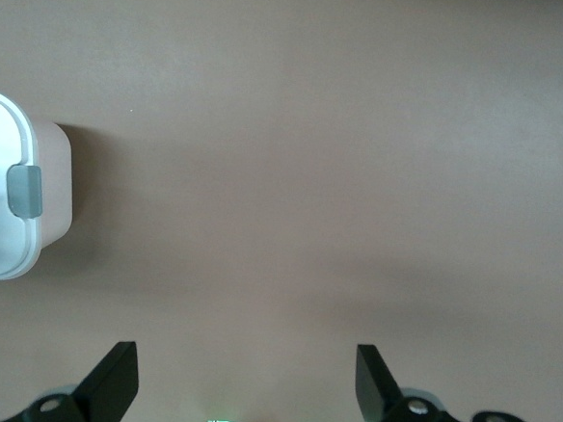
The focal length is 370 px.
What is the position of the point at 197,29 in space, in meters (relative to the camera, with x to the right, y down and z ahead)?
(-0.127, -0.273, 0.560)

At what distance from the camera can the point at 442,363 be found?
0.673 meters

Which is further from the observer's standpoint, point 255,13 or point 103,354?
point 103,354

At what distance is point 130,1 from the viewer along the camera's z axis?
55.1cm

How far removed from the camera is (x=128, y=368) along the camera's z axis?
0.141 m

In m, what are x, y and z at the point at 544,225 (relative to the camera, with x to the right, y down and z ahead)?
(0.441, 0.025, 0.627)

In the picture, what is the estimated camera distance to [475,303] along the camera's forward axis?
652 millimetres

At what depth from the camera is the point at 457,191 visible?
61.4 cm

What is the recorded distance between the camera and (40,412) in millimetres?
99

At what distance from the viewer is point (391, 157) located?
1.973ft

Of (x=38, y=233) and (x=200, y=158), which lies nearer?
(x=38, y=233)

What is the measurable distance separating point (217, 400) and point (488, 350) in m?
0.503

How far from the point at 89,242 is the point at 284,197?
1.108 ft

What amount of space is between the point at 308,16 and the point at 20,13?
16.92 inches

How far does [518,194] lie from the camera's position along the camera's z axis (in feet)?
2.023

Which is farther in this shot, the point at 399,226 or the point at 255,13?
the point at 399,226

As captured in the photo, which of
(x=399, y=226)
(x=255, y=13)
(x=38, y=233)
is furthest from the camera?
(x=399, y=226)

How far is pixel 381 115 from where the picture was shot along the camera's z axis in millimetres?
588

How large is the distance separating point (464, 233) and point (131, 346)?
597mm

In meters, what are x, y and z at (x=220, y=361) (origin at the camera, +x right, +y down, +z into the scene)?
(-0.111, 0.273, 0.665)

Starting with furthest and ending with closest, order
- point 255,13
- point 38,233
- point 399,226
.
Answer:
point 399,226
point 255,13
point 38,233

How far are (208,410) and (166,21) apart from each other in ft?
2.202

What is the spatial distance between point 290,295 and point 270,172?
0.213 m
